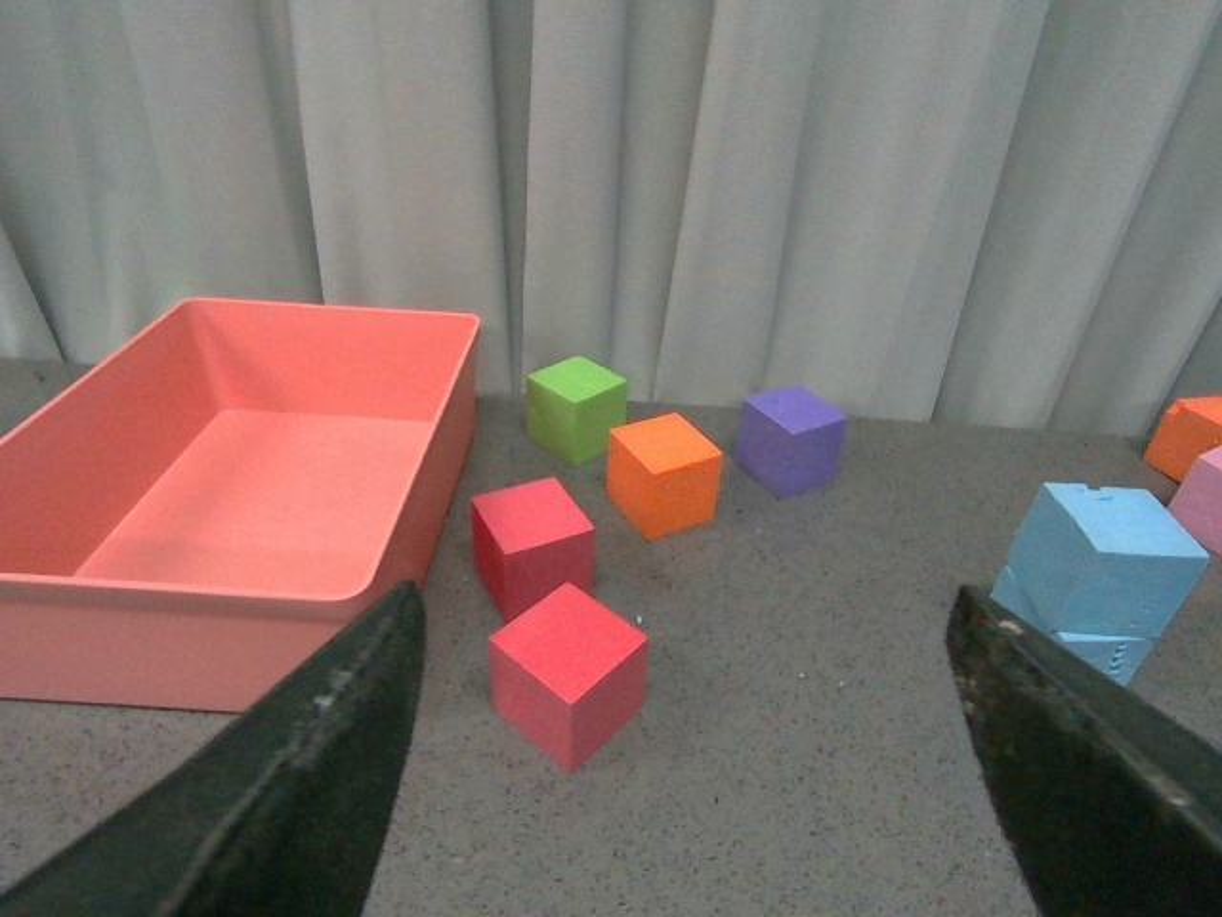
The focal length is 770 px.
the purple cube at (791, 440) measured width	8.0 cm
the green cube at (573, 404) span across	8.1 cm
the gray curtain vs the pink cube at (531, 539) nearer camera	the pink cube
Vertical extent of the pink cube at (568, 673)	5.9 cm
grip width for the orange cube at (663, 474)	9.1 cm
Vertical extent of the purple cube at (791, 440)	6.5 cm
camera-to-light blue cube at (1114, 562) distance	38.5 cm
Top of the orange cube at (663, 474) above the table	6.4 cm
